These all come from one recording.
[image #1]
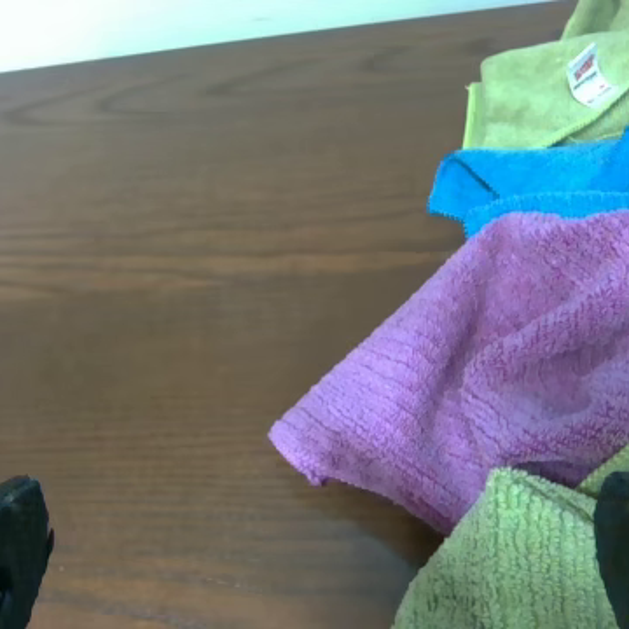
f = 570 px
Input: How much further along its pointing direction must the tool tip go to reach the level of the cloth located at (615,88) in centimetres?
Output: 29.3
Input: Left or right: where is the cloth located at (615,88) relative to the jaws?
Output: right
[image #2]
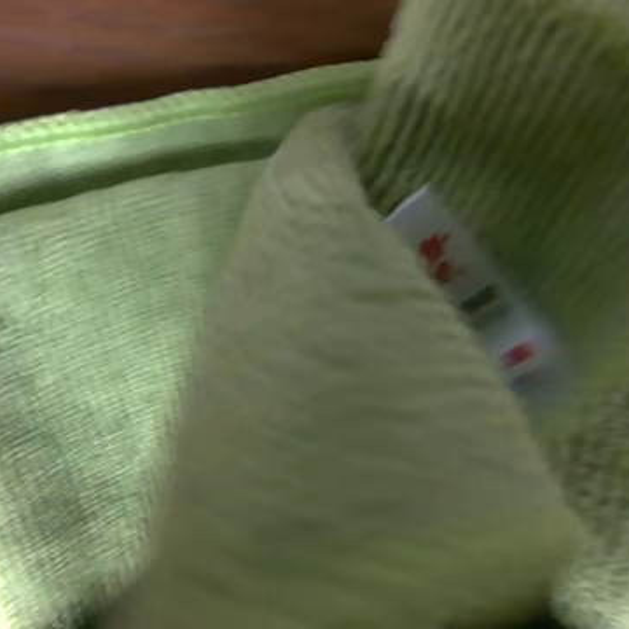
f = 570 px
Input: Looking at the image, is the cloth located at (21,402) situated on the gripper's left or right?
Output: left
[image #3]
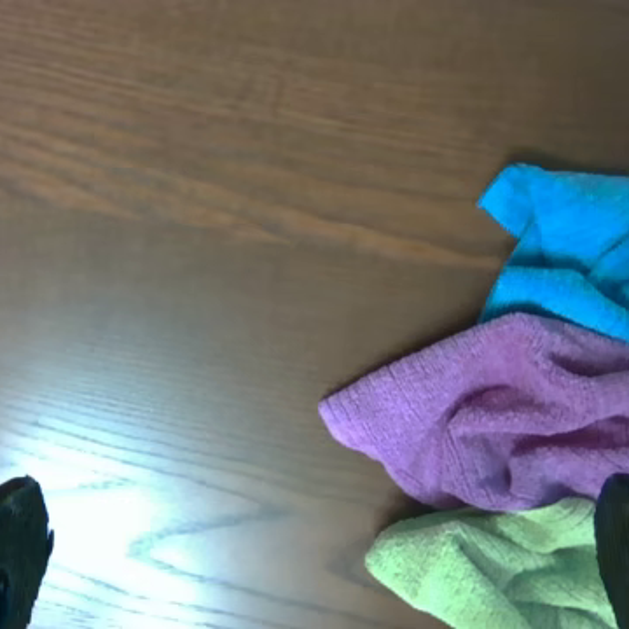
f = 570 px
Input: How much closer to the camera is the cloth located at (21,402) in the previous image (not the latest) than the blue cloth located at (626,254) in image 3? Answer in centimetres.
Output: 26.6
